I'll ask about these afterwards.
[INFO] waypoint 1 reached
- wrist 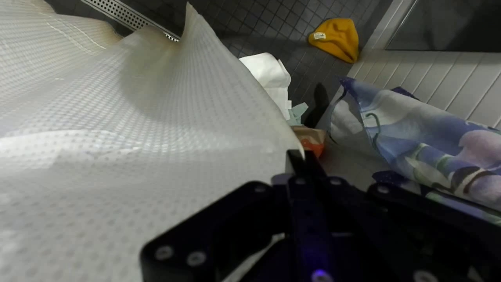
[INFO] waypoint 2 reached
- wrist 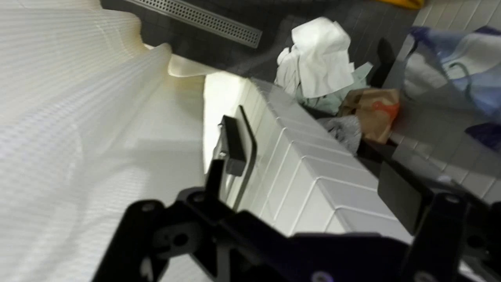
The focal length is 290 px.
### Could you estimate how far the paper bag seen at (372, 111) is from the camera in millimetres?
1084 mm

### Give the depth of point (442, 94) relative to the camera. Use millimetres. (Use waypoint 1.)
874 mm

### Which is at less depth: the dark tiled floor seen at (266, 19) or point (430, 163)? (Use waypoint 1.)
point (430, 163)

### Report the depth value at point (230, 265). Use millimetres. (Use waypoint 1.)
104 mm

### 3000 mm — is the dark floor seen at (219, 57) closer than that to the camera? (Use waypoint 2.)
yes

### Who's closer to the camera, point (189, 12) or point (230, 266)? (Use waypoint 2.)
point (230, 266)

